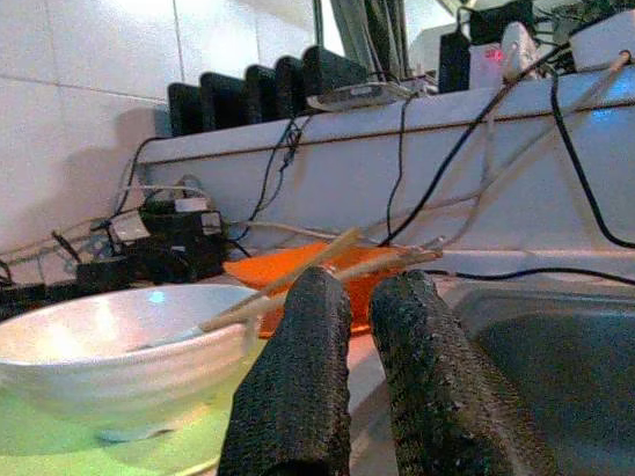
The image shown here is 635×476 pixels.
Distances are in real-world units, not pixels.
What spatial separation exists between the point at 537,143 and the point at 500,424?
0.516 metres

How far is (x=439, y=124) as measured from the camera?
561 millimetres

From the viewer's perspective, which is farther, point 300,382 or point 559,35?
point 559,35

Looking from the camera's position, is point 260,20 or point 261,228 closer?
point 261,228

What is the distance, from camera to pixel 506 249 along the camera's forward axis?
1.818 feet

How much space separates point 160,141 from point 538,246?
634 millimetres

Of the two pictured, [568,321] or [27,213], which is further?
[27,213]

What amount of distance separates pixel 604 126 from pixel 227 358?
1.480 feet

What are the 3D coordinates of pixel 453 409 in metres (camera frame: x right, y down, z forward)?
(0.018, 0.023, 0.061)

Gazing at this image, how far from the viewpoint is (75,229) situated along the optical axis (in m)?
0.775

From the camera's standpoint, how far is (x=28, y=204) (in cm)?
71.9

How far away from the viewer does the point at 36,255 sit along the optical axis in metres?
0.721

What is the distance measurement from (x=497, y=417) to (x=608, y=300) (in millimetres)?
467

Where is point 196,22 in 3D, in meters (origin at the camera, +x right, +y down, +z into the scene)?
(-0.247, -0.442, 0.974)

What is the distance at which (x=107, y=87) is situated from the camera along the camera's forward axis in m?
0.821

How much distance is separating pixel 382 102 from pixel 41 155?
53.3 cm

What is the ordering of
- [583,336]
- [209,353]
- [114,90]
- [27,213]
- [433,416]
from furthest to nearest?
[114,90], [27,213], [583,336], [209,353], [433,416]

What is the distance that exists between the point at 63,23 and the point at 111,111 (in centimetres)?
14.6

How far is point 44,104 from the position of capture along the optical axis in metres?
0.741

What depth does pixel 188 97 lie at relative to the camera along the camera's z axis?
0.849 m

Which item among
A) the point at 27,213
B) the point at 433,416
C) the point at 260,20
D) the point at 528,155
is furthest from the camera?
the point at 260,20

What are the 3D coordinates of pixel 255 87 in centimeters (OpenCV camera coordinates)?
(-10.1, -24.8, 78.1)

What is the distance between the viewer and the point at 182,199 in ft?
2.397
